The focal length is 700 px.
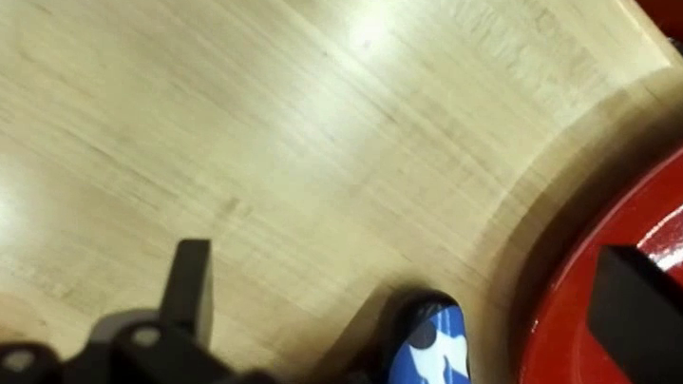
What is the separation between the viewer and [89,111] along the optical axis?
244 millimetres

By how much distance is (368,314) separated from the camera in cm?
32.1

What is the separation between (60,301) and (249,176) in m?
0.093

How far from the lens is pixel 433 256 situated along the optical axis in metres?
0.316

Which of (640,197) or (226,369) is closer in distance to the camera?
(226,369)

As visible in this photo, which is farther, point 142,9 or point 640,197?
point 640,197

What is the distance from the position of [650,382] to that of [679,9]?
3.189 ft

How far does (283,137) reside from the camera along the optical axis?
0.270m

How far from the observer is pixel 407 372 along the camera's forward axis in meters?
0.298

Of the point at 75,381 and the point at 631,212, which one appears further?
the point at 631,212

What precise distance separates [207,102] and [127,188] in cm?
4.6

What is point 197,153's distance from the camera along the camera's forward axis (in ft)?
0.862

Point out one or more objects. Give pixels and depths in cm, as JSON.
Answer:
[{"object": "blue-and-white controller", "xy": [432, 368], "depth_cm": 29.9}]

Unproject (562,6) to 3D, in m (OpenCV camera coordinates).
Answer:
(0.084, -0.071, 0.276)

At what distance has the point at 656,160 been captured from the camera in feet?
0.998

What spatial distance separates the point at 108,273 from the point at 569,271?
20.0cm

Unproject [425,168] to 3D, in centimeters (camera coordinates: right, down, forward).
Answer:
(3.4, -1.0, 29.4)

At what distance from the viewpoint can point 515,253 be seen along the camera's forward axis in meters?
0.327
